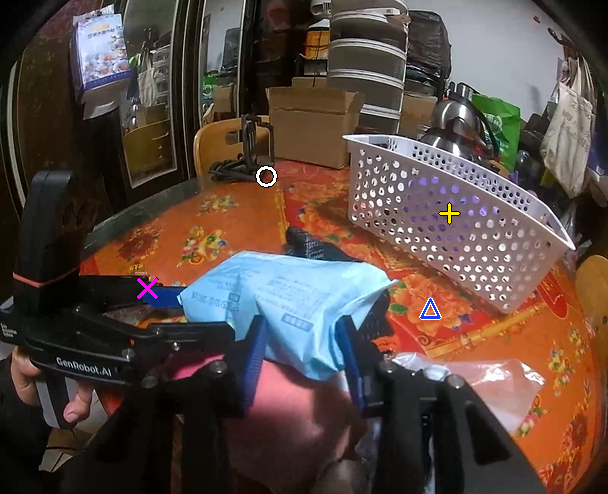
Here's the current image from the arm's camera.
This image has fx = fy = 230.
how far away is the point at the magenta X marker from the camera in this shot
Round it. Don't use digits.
Sixteen centimetres.
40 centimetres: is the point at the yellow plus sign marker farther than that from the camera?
No.
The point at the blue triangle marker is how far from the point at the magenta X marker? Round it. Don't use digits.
Twenty-seven centimetres.
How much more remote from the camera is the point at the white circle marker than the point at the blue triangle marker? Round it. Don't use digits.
Twenty-five centimetres.
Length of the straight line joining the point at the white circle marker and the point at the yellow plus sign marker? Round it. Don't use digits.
Thirty-seven centimetres.
